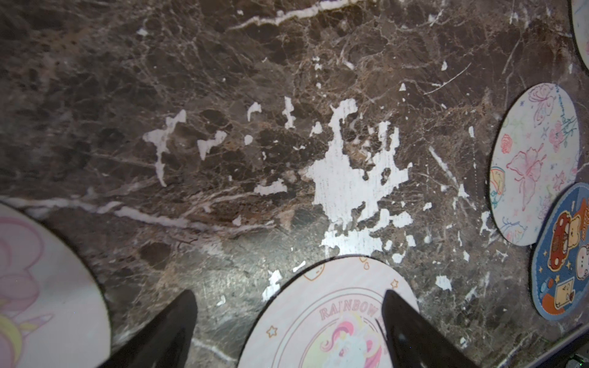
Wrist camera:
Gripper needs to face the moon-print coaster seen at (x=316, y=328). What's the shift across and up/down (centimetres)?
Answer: Right: 2.2 cm, then down: 8.5 cm
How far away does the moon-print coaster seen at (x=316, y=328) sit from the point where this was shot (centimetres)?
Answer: 16.6 cm
